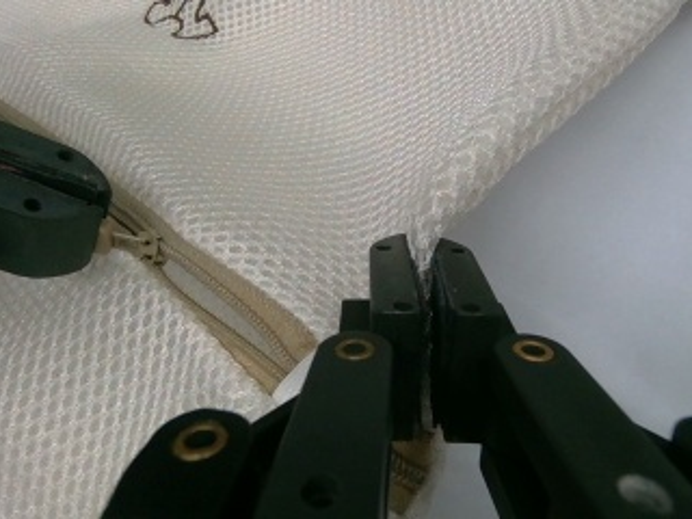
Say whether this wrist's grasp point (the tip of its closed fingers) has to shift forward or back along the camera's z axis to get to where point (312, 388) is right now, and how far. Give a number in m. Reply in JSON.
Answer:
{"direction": "back", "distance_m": 0.051}

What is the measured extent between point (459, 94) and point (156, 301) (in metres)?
0.113

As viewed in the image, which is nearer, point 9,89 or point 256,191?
point 256,191

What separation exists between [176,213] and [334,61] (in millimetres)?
91

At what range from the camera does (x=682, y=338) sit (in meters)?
0.125

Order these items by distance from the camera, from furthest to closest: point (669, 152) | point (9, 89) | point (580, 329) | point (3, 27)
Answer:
point (3, 27), point (9, 89), point (669, 152), point (580, 329)

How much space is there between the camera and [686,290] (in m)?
0.131

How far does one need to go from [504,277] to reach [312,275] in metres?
0.060

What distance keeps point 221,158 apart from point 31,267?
0.262 ft

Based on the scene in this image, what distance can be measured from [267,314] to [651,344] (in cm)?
10.5

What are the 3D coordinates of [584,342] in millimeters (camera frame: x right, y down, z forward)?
(67, 23, 128)

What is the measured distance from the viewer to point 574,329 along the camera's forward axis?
0.130 m

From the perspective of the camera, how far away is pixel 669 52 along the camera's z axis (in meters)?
0.172

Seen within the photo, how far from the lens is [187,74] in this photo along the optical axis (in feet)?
0.617

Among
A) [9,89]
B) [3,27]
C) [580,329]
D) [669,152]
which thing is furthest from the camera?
[3,27]

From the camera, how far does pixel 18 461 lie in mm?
105

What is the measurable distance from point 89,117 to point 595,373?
0.183m

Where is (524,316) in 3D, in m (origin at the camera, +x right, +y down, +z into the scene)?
(0.052, 0.017, 0.133)

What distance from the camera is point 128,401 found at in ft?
0.357

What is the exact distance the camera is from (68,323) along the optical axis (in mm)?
123

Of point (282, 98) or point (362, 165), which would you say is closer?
point (362, 165)

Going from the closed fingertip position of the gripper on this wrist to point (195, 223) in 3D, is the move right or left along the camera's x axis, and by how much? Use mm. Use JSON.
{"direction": "left", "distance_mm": 56}

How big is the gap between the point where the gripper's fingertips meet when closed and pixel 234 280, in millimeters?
44

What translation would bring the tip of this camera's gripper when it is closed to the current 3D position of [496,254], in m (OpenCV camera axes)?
(0.031, -0.008, 0.032)

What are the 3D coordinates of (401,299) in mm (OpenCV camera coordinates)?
(9, 7, 78)

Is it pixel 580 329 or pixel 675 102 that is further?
pixel 675 102

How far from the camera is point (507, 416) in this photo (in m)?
0.062
